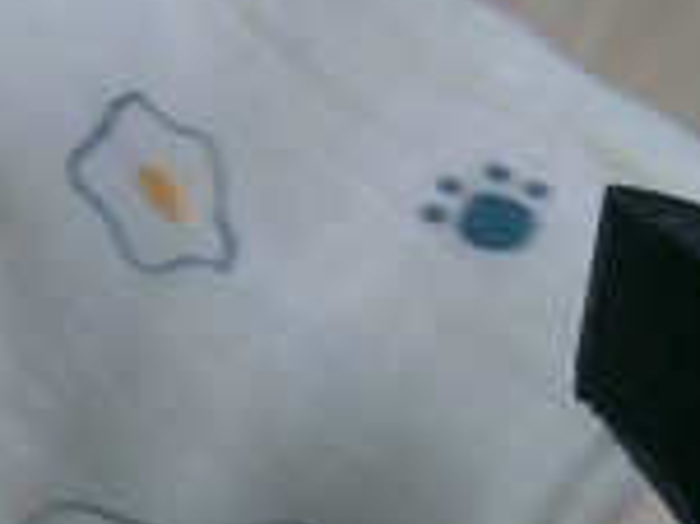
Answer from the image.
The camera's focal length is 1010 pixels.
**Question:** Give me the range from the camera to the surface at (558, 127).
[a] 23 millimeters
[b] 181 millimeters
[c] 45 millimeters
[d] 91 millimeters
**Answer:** b

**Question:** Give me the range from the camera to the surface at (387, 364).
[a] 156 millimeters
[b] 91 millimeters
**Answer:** a

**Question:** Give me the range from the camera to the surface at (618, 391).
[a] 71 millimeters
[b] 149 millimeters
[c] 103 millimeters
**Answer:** c

